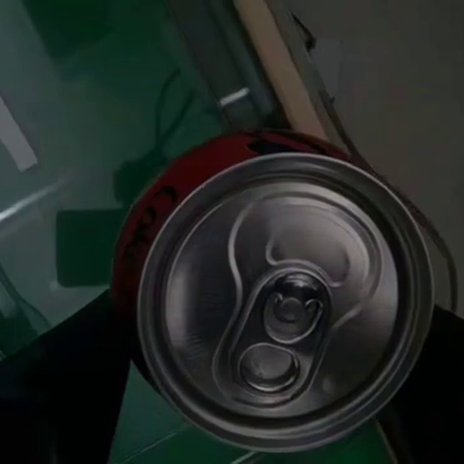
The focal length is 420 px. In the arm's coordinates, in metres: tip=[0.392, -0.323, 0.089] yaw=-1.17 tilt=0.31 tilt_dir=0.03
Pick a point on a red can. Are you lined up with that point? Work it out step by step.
Red can: at (286, 303)
Going straight down, the gripper lands at: (245, 305)
Gap right in the image: about 0.001 m
Gap up in the image: about 0.008 m
Image right, in the arm's axes = (cos(yaw), sin(yaw)) = (cos(-1.17), sin(-1.17)) = (0.390, -0.921)
Image up, in the arm's axes = (-sin(yaw), cos(yaw)) = (0.921, 0.390)
Move = gap right * image right + gap up * image up = 0.001 * (0.390, -0.921) + 0.008 * (0.921, 0.390) = (0.008, 0.002) m
Goal = tip + move = (0.392, -0.323) + (0.008, 0.002) = (0.400, -0.321) m
Distance to move = sqrt(0.008^2 + 0.002^2) = 0.008 m
Lined up (within 0.02 m)? 0.008 < 0.02, so yes
